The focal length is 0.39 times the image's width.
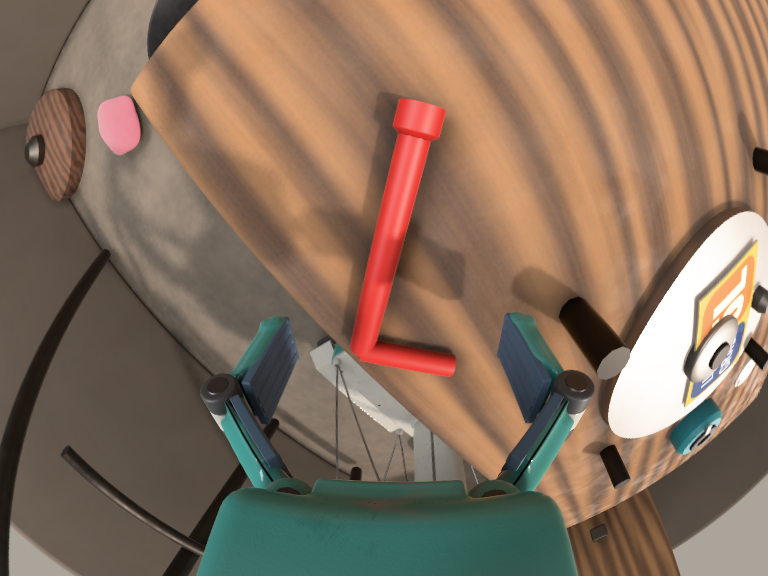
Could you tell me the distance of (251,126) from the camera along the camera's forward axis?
120mm

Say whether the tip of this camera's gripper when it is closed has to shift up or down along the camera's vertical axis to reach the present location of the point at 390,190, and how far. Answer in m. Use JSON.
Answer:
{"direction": "up", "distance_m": 0.063}

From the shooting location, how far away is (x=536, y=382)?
0.296ft

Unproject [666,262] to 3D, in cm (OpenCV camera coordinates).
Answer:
(19.3, -1.7, 14.0)

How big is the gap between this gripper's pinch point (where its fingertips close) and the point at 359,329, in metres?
0.029

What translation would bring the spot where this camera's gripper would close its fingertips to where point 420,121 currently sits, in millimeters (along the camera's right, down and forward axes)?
(8, -86, -33)

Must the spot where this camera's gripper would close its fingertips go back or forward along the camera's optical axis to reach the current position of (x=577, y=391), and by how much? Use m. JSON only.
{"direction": "back", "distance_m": 0.056}

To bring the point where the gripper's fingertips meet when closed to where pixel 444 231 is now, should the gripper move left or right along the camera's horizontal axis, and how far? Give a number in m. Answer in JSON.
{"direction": "right", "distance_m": 0.024}

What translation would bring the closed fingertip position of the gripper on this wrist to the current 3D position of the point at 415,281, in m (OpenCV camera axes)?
(0.011, -0.026, 0.021)

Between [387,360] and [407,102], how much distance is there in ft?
0.424

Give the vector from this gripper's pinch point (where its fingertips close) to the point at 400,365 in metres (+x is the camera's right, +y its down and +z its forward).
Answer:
(0.004, 0.022, 0.031)

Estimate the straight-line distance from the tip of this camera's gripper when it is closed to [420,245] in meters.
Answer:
0.046

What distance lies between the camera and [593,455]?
0.248m

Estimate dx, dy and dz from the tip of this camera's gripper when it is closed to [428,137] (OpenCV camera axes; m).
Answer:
(0.012, -0.082, -0.027)

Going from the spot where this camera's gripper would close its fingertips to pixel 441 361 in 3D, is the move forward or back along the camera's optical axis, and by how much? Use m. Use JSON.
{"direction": "forward", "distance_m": 0.032}

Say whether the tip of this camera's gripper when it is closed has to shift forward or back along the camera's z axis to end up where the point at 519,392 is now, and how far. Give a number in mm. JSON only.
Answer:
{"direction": "back", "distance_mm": 28}

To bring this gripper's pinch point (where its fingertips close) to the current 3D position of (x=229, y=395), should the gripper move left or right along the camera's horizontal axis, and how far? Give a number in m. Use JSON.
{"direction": "left", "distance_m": 0.058}

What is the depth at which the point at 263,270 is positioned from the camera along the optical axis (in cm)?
102.9
